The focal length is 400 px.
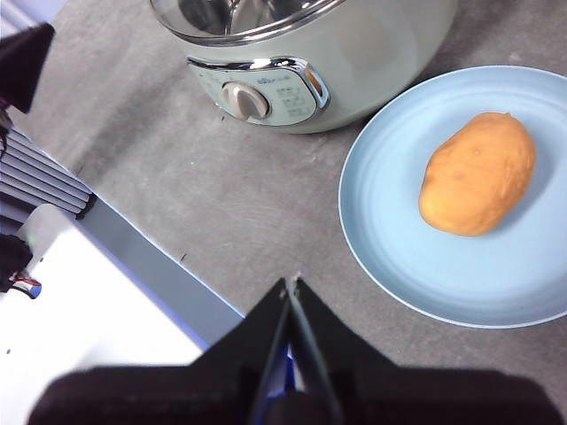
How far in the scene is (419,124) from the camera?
33.7 cm

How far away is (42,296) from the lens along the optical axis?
44.8 cm

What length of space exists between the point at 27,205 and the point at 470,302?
1.539 m

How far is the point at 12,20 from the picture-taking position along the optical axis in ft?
3.757

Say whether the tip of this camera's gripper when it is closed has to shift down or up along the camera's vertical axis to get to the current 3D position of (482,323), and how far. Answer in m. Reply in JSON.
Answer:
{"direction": "down", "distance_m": 0.045}

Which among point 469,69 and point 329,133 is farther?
point 329,133

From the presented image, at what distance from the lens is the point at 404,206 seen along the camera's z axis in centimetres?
32.0

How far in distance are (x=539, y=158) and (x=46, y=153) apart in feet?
1.907

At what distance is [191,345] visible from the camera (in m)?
0.352

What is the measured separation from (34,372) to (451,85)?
48.5 cm

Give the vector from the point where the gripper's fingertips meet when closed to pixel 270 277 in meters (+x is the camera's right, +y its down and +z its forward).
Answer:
(-0.017, 0.032, 0.216)

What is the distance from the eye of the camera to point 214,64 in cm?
30.1

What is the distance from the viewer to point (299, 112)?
320 millimetres

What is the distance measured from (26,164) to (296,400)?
1.571 metres

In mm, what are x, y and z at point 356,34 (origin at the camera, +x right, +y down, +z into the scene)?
(45, -121, 274)

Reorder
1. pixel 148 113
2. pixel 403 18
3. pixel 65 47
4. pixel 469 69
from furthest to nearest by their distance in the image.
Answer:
pixel 65 47, pixel 148 113, pixel 469 69, pixel 403 18

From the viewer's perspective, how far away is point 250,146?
0.413m

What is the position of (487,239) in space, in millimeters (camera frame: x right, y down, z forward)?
(141, 20, 287)

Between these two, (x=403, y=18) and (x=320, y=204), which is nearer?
(x=403, y=18)

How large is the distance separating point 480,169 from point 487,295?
87mm

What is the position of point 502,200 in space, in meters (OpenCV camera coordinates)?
(0.134, -0.007, 0.254)

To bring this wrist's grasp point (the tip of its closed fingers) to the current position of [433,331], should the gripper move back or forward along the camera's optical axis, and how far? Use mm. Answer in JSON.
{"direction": "forward", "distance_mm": 150}

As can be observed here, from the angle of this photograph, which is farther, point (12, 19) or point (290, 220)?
point (12, 19)

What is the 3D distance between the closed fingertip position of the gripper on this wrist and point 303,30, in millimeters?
194

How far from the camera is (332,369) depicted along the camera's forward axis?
77 millimetres

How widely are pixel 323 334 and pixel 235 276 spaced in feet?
0.917

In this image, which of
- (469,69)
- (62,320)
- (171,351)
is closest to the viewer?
(469,69)
